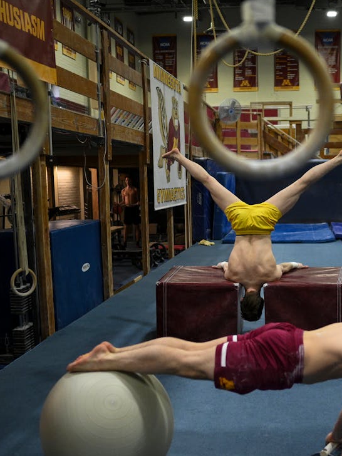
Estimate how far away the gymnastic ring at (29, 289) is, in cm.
397.7
